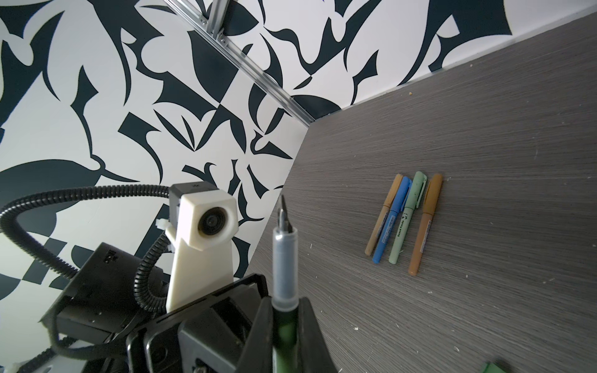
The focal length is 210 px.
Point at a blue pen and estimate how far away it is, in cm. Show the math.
Pixel: (399, 202)
Edge pixels: (376, 263), (408, 178)
Apparent span = √((408 − 376)² + (263 − 178)²) = 91 px
Actual span ≈ 13.7 cm
Distance from the camera = focal length × actual span ÷ apparent span = 210 × 13.7 ÷ 91 = 31.6 cm
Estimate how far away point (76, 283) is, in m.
0.150
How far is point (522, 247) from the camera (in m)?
0.211
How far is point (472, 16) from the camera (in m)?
0.338
